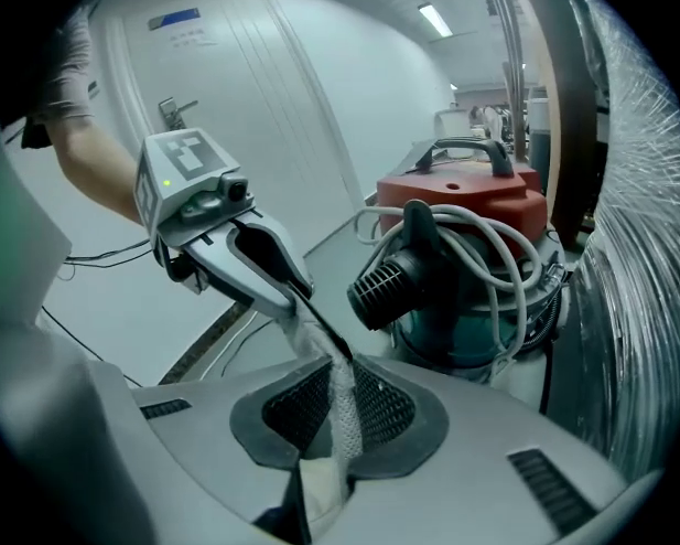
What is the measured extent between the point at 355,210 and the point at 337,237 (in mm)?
313

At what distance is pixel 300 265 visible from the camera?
0.530 feet

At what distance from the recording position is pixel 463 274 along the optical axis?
12.9 cm

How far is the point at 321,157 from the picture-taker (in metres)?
0.929

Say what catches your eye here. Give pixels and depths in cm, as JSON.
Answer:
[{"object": "vacuum cleaner", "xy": [467, 204], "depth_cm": 11.5}]

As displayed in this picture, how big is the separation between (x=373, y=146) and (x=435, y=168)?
4.442 ft

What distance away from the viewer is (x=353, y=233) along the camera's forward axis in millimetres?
1082

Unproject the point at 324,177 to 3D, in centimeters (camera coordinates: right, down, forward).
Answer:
(-10.0, -61.7, 98.8)

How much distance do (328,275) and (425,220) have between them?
2.385ft

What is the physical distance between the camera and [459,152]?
184.4 centimetres

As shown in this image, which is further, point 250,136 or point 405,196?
point 250,136

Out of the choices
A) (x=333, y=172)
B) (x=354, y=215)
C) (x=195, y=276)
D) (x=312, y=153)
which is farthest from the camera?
(x=354, y=215)

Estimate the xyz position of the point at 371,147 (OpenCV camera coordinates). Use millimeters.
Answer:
(263, -1037, 1175)

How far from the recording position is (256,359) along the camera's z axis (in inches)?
22.72

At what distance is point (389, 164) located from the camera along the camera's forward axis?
4.525 ft

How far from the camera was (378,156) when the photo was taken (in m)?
1.252

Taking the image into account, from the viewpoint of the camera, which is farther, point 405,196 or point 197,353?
point 197,353

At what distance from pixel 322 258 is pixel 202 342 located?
0.820 metres
